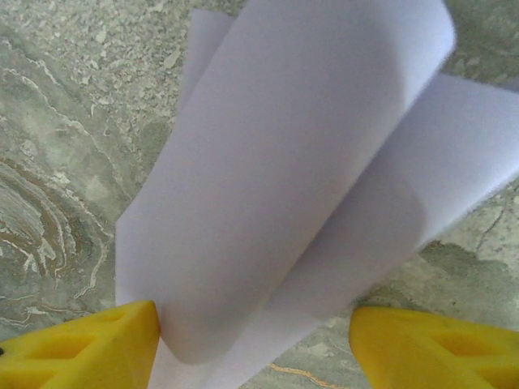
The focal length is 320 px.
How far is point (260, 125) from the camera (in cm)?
7.7
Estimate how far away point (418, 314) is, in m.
0.08
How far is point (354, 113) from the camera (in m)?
0.07
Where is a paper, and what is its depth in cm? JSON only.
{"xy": [300, 162], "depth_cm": 7.7}
